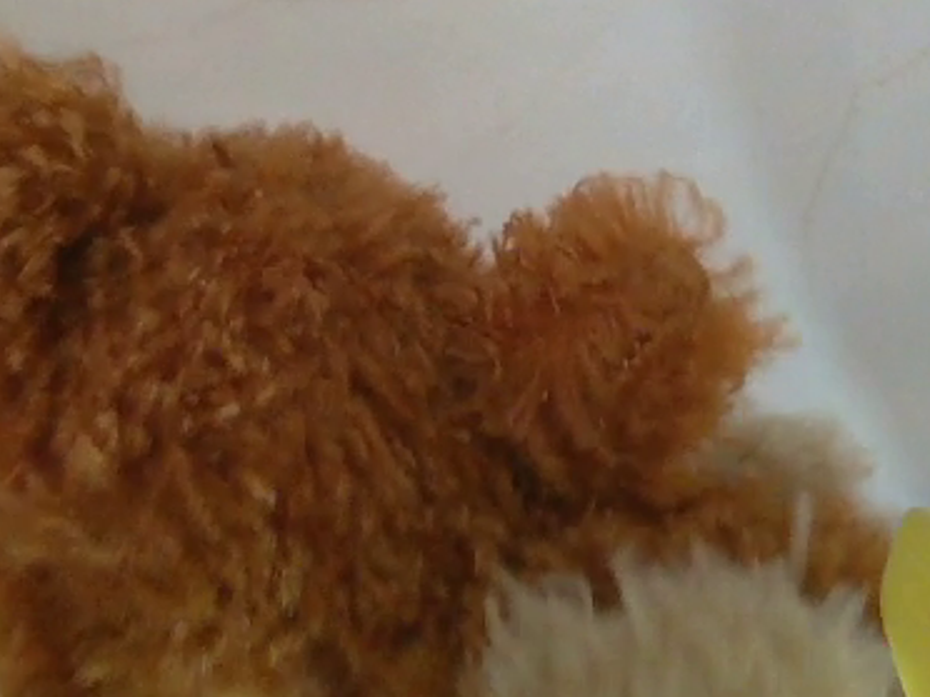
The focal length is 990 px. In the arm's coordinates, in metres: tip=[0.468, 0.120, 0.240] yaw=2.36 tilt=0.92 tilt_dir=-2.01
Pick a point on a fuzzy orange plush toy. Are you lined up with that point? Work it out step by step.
Fuzzy orange plush toy: pixel (253, 588)
Where the gripper would land if lowered vertically: (746, 588)
Error right in the picture ≈ -0.040 m
Error up in the picture ≈ -0.002 m
Picture right, in the arm's axes = (cos(yaw), sin(yaw)) = (cos(2.36), sin(2.36)) = (-0.710, 0.704)
Picture up, in the arm's axes = (-sin(yaw), cos(yaw)) = (-0.704, -0.710)
Move = error right * picture right + error up * picture up = -0.040 * (-0.710, 0.704) + (-0.002) * (-0.704, -0.710) = (0.030, -0.027) m
Goal = tip + move = (0.468, 0.120) + (0.030, -0.027) = (0.498, 0.093) m
Length of the move = sqrt(0.030^2 + (-0.027)^2) = 0.040 m
Lined up (within 0.02 m)? 0.040 >= 0.02, so no
